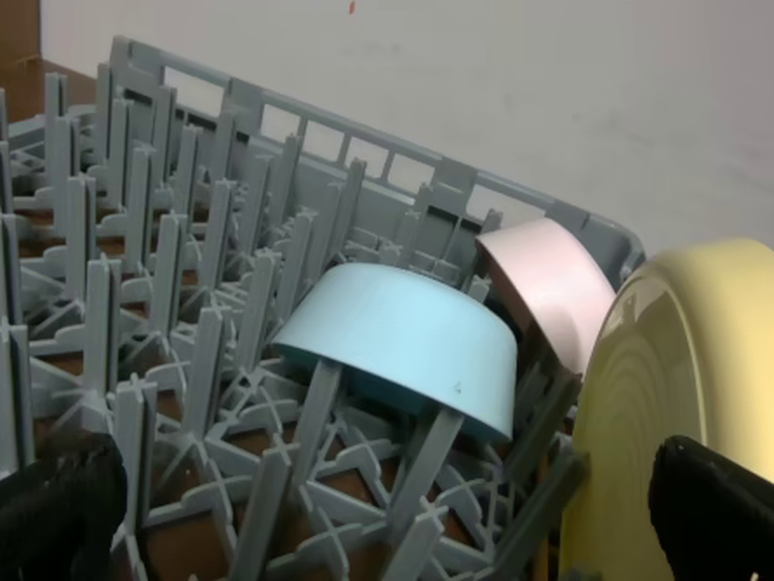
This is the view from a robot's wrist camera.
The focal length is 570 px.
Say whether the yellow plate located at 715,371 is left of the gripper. no
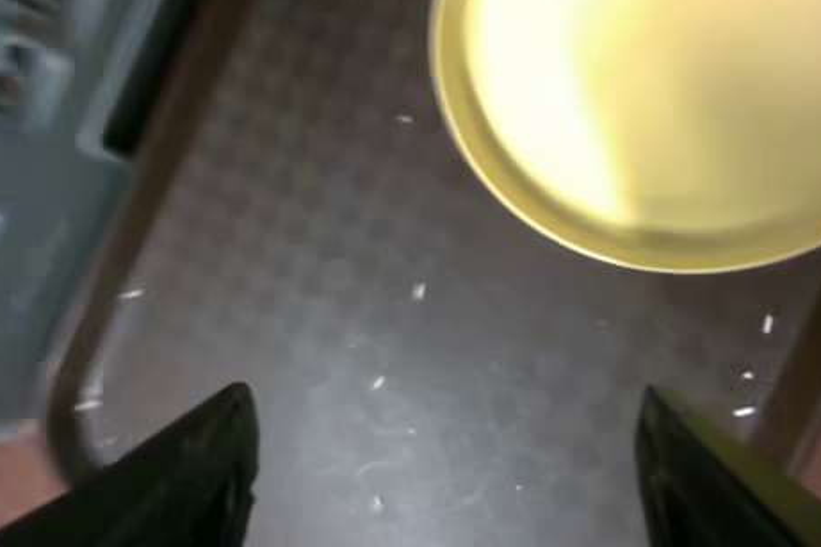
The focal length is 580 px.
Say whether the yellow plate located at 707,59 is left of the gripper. no
